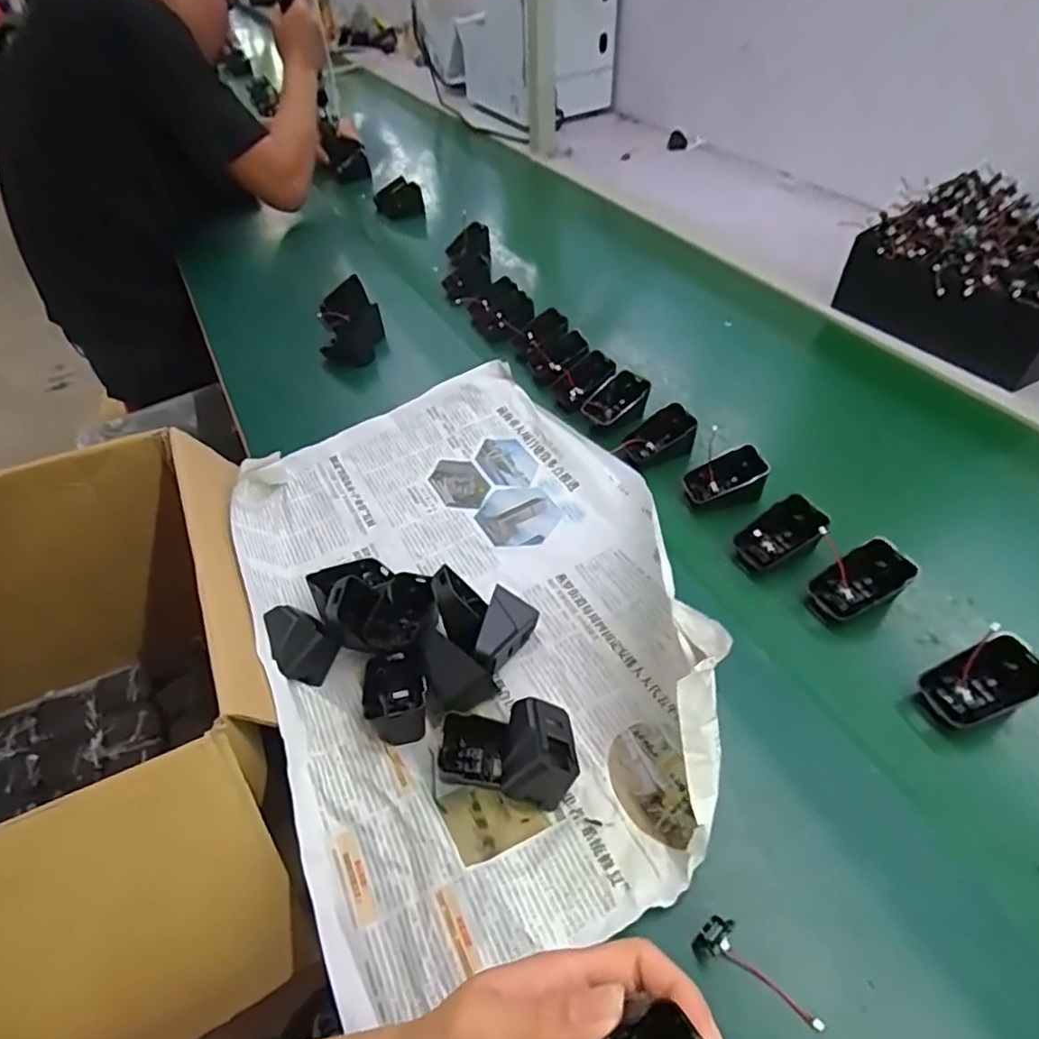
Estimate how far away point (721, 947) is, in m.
0.332
